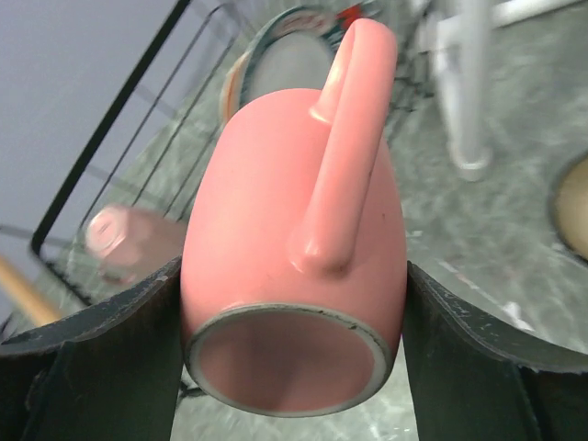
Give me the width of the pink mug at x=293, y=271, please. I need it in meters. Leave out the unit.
0.064
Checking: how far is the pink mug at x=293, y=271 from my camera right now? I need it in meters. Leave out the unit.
0.096
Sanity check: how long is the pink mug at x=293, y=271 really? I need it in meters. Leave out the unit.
0.110
